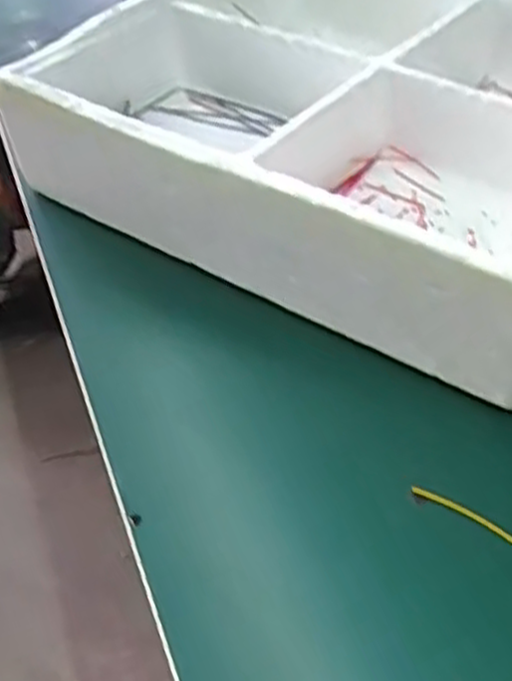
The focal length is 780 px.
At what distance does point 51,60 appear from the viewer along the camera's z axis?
56.1 cm

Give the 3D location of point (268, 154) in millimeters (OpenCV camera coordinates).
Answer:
(8, -99, 449)

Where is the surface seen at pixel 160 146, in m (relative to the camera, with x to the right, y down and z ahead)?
(-0.051, -0.104, 0.458)

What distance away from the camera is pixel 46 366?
1.40m

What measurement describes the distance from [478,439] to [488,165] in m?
0.17

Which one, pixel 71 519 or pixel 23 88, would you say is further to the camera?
pixel 71 519

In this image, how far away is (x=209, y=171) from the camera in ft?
1.43

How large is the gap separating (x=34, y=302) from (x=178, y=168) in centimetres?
128.8

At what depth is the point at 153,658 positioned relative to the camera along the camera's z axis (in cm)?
104.6

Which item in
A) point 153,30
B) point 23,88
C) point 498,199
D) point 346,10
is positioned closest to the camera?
point 498,199

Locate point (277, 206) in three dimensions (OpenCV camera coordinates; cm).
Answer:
(1.2, -6.7, 41.7)

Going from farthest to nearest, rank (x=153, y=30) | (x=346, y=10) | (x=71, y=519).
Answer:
(x=71, y=519) → (x=346, y=10) → (x=153, y=30)

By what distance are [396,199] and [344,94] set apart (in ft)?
0.22

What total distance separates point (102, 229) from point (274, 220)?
0.557 feet

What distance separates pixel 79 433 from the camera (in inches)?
55.23

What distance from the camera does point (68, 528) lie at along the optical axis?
60.75 inches

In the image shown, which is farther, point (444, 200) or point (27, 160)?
point (27, 160)

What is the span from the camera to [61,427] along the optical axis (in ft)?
4.63

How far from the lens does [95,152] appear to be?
1.723 ft

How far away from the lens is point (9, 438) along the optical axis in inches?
60.47

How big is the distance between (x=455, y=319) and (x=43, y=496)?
131.8cm

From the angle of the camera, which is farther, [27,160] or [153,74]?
[153,74]

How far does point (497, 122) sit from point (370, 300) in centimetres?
14.5
